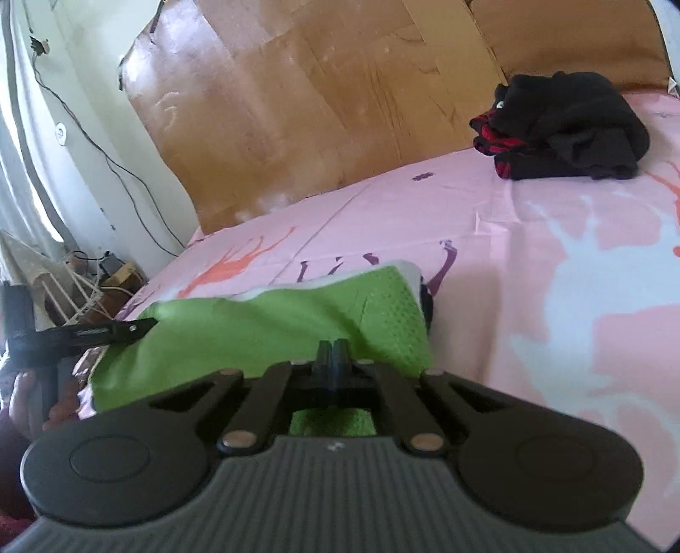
Locate the headboard with one point. <298, 106>
closer to camera: the pink sheet located at <531, 238> or pixel <207, 70>? The pink sheet located at <531, 238>
